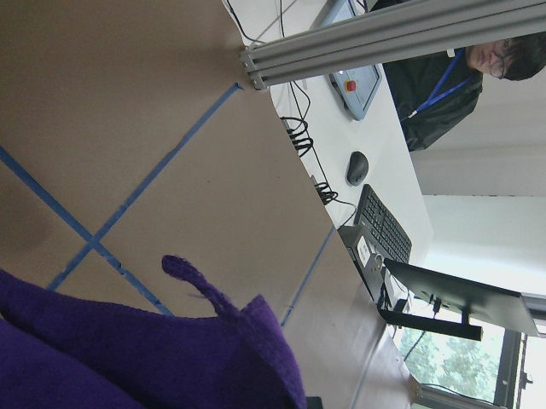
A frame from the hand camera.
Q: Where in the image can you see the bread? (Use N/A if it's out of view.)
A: N/A
Q: From where this photo was taken, how far away is the seated person? Roughly is fine. (Use N/A if it's out of view.)
A: I'd estimate 154 centimeters.
